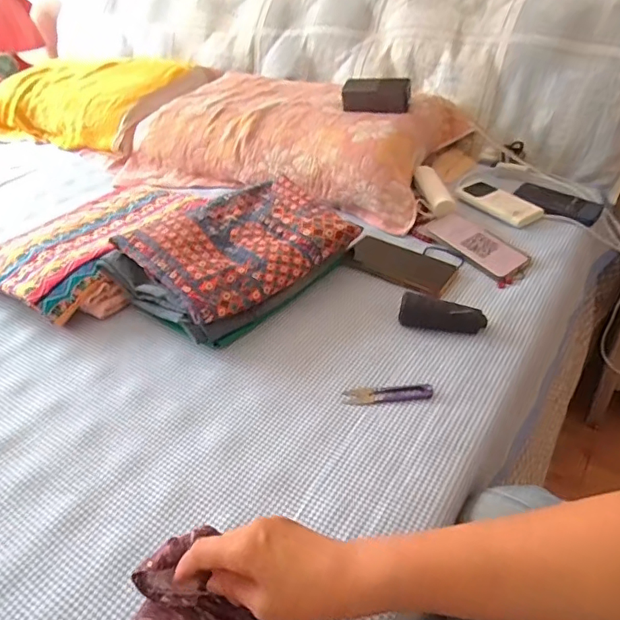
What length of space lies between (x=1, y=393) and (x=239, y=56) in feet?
3.567

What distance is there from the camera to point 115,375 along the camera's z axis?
0.625 metres

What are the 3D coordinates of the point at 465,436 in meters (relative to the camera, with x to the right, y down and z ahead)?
(0.172, 0.140, 0.567)

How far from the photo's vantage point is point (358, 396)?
587 mm

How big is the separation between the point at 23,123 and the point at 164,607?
135.0 cm

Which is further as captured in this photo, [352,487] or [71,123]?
[71,123]

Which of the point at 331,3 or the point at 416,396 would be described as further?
the point at 331,3

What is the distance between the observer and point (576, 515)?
1.138 feet

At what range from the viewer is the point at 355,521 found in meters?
0.524

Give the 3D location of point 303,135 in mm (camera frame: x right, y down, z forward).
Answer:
(-12, -331, 972)

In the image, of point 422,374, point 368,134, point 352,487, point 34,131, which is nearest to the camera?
point 352,487

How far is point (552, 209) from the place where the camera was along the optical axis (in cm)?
88.7

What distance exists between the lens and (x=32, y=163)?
120.6cm

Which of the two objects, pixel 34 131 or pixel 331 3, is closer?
pixel 331 3

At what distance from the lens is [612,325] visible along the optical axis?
1001 mm

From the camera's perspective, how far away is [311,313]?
0.699 m

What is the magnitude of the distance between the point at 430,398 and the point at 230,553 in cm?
29.9

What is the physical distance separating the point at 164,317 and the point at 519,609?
50.6cm

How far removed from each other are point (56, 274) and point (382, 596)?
578mm

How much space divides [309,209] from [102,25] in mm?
1296

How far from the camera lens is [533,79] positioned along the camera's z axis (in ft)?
3.265

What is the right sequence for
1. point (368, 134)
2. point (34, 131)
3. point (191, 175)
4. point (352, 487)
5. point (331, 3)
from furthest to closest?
1. point (34, 131)
2. point (331, 3)
3. point (191, 175)
4. point (368, 134)
5. point (352, 487)

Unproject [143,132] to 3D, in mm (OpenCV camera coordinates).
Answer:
(-375, -399, 1148)
